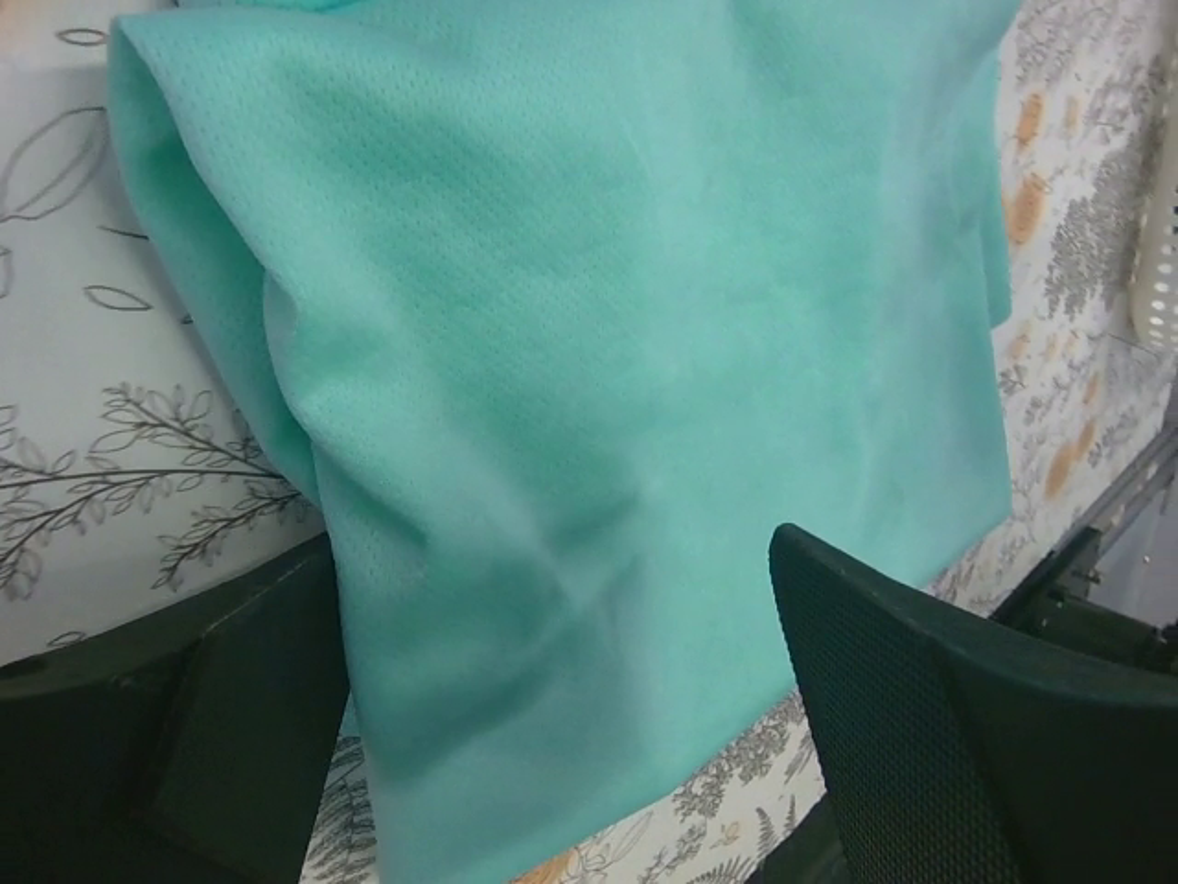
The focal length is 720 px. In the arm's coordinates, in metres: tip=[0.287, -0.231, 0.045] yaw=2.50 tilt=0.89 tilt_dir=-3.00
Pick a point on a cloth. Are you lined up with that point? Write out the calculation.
Cloth: pixel (578, 293)
Spot straight below the gripper: (560, 532)
Gap right in the image ≈ 0.002 m
Gap up in the image ≈ 0.049 m
Image right, in the arm's axes = (cos(yaw), sin(yaw)) = (cos(2.50), sin(2.50)) = (-0.801, 0.598)
Image up, in the arm's axes = (-sin(yaw), cos(yaw)) = (-0.598, -0.801)
Move = gap right × image right + gap up × image up = 0.002 × (-0.801, 0.598) + 0.049 × (-0.598, -0.801) = (-0.031, -0.038) m
Target = tip + move = (0.287, -0.231) + (-0.031, -0.038) = (0.256, -0.269) m
Distance to move = √((-0.031)² + (-0.038)²) = 0.049 m
Lined up (within 0.02 m)? 0.049 ≥ 0.02, so no
